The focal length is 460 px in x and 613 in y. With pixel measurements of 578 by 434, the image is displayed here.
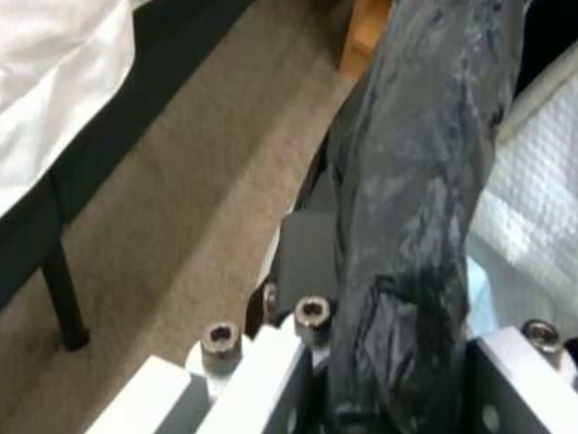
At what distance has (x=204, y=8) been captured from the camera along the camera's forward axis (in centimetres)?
52.5

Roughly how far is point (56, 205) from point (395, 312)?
0.396 meters

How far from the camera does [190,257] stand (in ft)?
2.162

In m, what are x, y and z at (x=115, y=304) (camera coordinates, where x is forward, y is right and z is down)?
(0.607, -0.225, 0.085)

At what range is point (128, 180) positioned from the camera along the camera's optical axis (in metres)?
0.704

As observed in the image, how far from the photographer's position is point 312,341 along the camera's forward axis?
0.090 meters

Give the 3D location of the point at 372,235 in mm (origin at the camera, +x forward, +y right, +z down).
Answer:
(75, 14, 2)

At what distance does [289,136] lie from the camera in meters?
0.812

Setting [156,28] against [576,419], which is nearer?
[576,419]

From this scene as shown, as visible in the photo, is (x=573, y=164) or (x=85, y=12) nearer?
(x=573, y=164)

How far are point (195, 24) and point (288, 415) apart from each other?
48.8 centimetres

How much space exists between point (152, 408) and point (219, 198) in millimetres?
650

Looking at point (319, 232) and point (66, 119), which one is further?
point (66, 119)

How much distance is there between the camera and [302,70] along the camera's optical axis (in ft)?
2.970

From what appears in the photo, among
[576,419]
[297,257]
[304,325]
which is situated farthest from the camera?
[297,257]

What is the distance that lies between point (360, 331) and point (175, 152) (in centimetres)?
70.9

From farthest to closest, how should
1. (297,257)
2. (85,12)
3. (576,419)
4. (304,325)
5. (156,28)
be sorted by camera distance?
(156,28), (85,12), (297,257), (304,325), (576,419)

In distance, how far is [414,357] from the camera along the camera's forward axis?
71mm

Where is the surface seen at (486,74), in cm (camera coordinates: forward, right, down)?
(7.7, 3.4, -1.8)

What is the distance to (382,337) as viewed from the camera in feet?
0.234

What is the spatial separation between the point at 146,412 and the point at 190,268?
1.925 ft

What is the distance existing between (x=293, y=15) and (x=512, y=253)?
87.4cm

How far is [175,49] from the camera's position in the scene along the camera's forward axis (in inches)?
19.58
